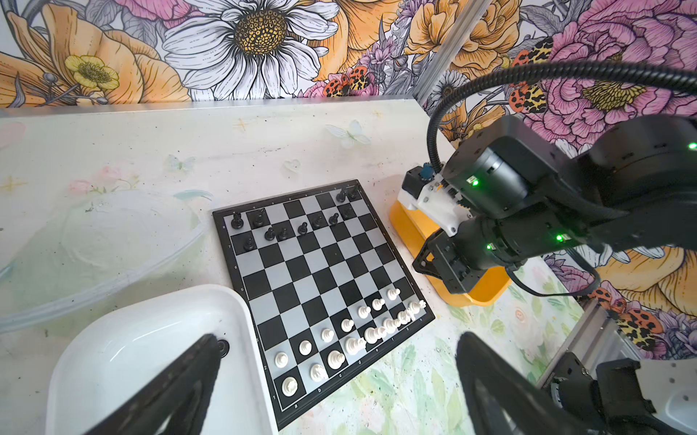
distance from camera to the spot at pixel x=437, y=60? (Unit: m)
About 0.779 m
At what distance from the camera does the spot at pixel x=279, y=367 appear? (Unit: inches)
About 12.0 in
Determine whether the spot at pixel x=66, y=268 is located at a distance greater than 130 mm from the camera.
Yes
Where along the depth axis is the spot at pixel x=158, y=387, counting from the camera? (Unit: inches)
About 2.6 in
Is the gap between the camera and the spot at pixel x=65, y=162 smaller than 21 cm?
No
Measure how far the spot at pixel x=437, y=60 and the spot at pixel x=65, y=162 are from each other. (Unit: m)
About 0.914 m
